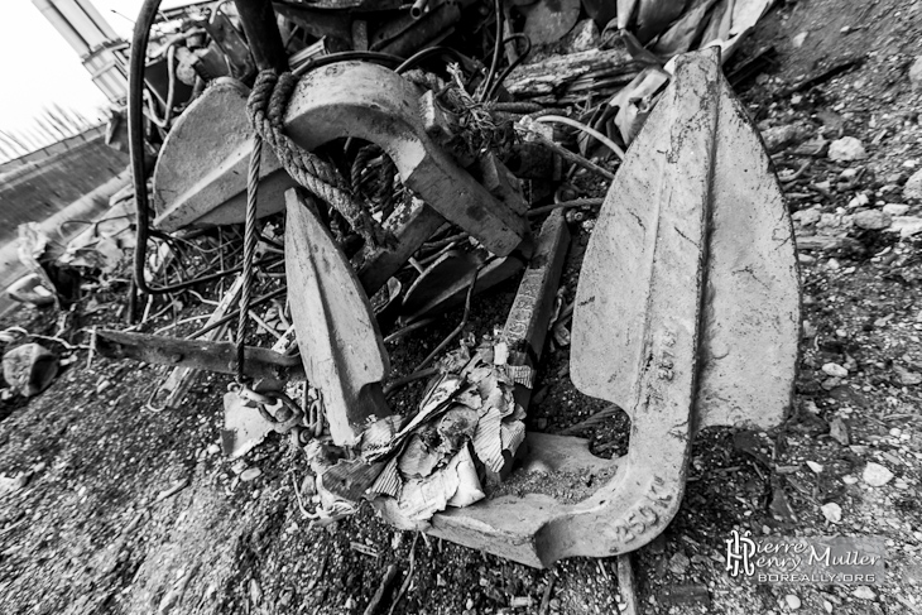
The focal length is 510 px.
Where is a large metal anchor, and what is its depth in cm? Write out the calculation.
Pixel: (664, 327)
Edge pixels: (570, 555), (748, 119)
Span in the image = √((748 - 570)² + (555 - 119)²) = 471 px
Actual span ≈ 74.7 cm
Distance from the camera = focal length · actual span / span in the image = 510 · 74.7 / 471 = 80.9 cm
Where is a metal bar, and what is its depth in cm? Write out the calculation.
Pixel: (197, 354)
Edge pixels: (96, 341), (303, 369)
Span in the image = √((303 - 96)² + (369 - 341)²) = 209 px
Actual span ≈ 46.3 cm
Distance from the camera = focal length · actual span / span in the image = 510 · 46.3 / 209 = 113.0 cm
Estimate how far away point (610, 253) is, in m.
0.865
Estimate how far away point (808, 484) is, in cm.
92.3
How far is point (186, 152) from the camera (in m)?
1.089
